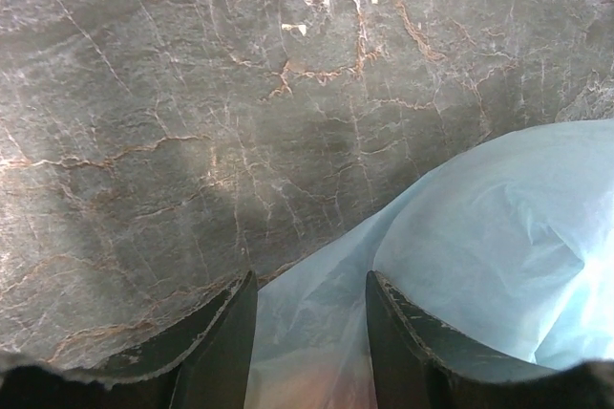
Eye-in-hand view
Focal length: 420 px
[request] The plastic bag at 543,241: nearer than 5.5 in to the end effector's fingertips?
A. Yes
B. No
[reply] A.
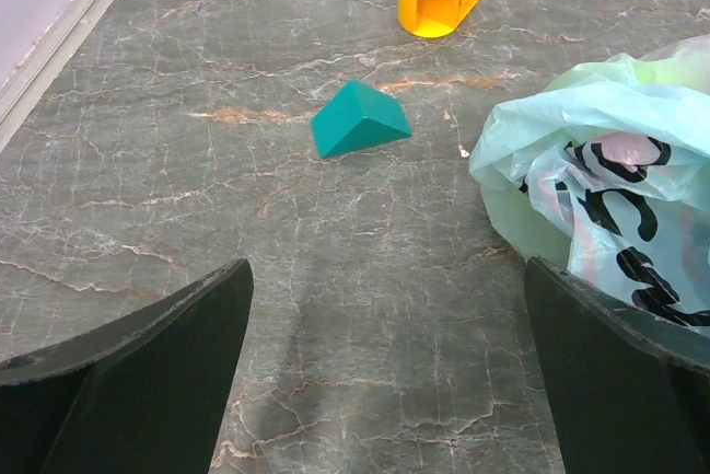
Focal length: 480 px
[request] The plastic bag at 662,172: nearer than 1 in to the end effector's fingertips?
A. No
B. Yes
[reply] A.
